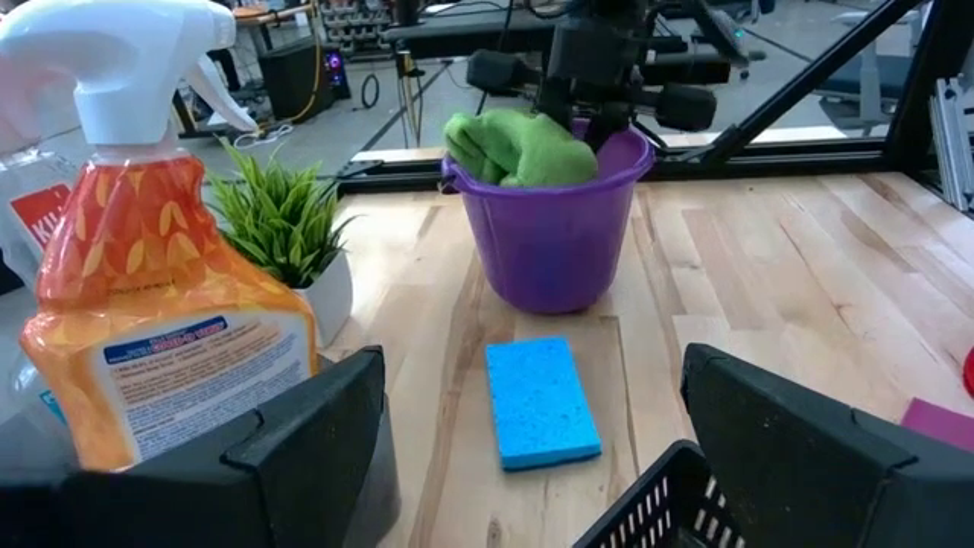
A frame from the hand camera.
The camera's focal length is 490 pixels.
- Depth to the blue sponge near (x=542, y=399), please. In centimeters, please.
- The depth is 33 cm.
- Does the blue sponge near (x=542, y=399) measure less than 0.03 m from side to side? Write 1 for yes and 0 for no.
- 0
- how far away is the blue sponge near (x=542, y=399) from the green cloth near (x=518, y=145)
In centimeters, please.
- The distance is about 18 cm.
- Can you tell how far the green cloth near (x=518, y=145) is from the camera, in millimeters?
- Approximately 365 mm.
